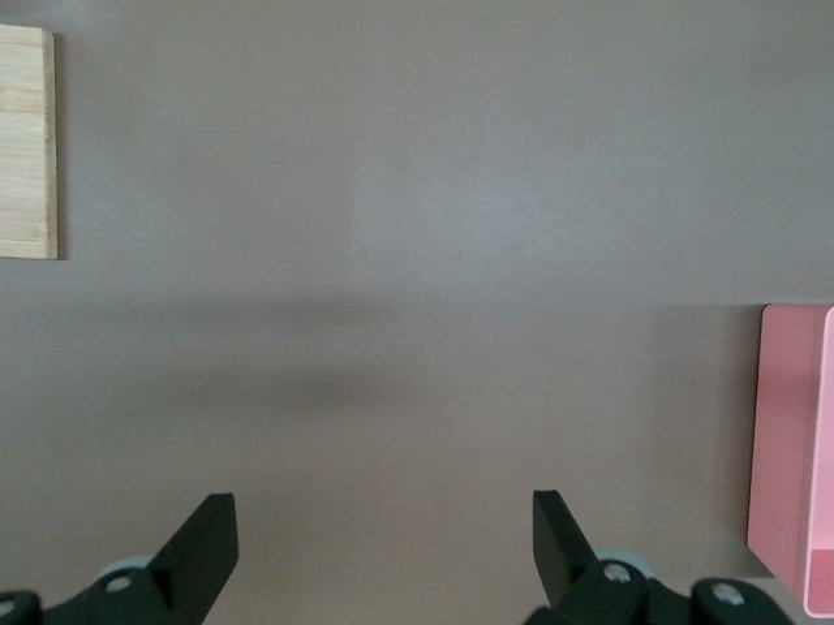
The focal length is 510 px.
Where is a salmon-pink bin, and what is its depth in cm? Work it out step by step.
Location: (791, 488)
Edges: (790, 305), (790, 589)
Size in pixels = 589 - 305 = 284 px
Real size: about 29.7 cm
Distance = focal length * real size / size in pixels = 510 * 29.7 / 284 = 53.3 cm
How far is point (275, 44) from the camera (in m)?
0.534
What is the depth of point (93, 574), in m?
0.597
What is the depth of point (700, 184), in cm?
55.4
